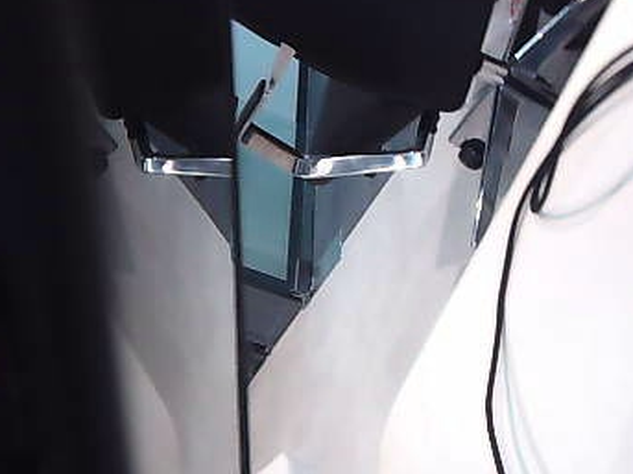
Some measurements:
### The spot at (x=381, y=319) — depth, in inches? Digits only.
83.9

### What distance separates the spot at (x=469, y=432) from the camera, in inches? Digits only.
18.1

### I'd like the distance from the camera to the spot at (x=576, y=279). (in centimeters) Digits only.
41.9

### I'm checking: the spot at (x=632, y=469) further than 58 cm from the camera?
No

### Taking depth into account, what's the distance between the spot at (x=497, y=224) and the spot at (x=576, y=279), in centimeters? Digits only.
9.8

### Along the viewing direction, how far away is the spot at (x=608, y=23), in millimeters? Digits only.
482

